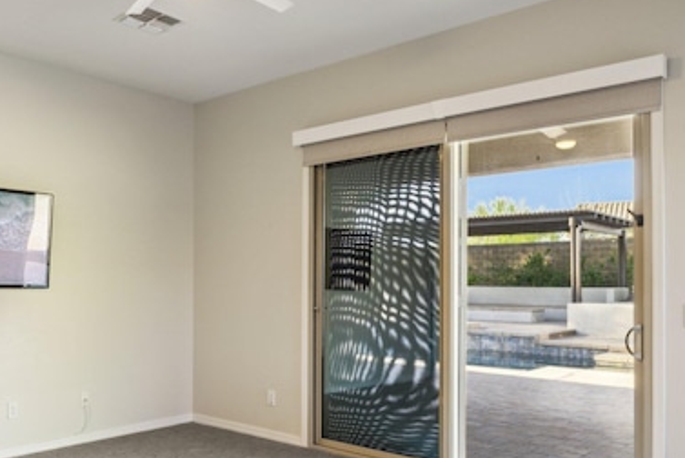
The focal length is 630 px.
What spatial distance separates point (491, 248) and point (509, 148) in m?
0.70

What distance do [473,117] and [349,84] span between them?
3.50 feet

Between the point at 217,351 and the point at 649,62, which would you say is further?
the point at 217,351

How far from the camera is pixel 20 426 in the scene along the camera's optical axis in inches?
170

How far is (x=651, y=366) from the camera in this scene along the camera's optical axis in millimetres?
3529

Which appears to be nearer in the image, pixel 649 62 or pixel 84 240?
pixel 649 62

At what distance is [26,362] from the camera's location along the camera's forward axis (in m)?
4.39

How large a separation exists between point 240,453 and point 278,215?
1.89 metres

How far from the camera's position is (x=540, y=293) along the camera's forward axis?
16.8ft

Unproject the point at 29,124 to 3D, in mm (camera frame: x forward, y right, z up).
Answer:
(4557, -2350, 792)

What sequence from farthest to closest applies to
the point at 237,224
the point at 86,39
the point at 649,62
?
the point at 237,224, the point at 86,39, the point at 649,62

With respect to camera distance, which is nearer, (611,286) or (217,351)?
(611,286)

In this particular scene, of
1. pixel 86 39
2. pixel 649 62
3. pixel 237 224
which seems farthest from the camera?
pixel 237 224

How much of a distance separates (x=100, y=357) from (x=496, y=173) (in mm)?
3352

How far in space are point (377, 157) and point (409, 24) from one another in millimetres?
935

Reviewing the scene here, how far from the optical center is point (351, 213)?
4.84m

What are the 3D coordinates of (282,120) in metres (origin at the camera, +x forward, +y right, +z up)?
(5.22, -0.50, 0.88)

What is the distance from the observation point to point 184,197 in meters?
5.73

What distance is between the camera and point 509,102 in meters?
4.03

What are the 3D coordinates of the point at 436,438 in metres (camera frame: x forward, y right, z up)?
(4.26, 0.62, -1.40)

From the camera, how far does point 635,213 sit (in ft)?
12.2

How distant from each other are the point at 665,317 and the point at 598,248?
775 millimetres

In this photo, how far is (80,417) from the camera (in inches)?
185
